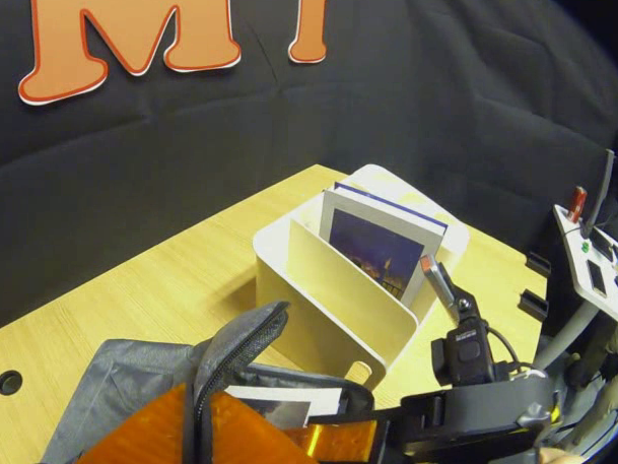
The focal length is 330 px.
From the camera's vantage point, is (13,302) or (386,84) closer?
(13,302)

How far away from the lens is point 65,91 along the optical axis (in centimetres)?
29.3

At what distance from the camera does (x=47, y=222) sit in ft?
1.215

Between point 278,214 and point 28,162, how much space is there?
55.0 cm

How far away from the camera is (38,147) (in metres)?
0.301

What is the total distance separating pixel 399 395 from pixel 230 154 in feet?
1.967

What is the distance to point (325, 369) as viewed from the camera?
0.427 meters

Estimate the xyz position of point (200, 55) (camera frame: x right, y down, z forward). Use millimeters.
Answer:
(-147, -340, 449)

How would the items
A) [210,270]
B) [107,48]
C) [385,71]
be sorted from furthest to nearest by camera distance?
[385,71], [210,270], [107,48]

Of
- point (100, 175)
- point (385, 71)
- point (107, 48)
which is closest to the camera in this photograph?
point (107, 48)

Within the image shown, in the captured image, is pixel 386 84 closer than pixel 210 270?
No

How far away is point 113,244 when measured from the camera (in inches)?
20.20

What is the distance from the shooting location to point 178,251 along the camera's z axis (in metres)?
0.621

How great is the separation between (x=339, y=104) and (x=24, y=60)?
81.0 cm

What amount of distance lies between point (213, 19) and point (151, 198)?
38.9 centimetres

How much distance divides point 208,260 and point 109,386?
0.343 metres

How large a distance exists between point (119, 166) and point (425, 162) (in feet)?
4.126

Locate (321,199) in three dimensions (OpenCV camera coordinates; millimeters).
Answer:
(21, -57, 512)

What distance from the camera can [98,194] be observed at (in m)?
0.432

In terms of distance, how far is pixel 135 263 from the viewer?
57.4cm

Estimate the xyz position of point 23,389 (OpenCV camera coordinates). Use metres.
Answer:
(-0.422, 0.286, 0.301)

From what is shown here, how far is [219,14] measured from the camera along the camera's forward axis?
41.8cm
